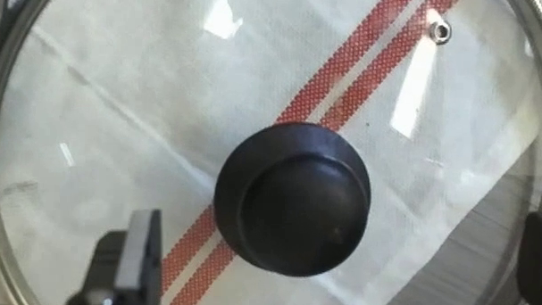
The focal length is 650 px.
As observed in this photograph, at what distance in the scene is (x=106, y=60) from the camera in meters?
0.263

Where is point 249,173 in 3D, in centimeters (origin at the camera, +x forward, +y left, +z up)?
(22.7, 0.8, -0.7)

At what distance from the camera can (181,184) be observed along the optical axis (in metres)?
0.279

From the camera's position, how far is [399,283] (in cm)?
30.1

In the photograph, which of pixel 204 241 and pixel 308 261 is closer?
pixel 308 261

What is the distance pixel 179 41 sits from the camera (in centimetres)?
26.5

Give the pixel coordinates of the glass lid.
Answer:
[258, 85]

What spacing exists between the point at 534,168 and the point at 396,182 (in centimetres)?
6.1

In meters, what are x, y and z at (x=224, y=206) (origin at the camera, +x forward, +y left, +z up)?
(0.236, 0.017, -0.020)

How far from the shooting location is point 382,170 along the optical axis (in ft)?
0.944

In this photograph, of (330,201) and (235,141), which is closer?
(330,201)

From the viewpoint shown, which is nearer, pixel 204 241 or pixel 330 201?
pixel 330 201

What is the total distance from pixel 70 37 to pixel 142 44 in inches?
1.15

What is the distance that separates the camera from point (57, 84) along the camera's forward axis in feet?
0.863

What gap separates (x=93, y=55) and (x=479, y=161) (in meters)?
0.171

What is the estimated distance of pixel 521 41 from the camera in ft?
0.930

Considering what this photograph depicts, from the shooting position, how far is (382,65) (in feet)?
0.911

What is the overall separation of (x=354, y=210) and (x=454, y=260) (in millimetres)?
98
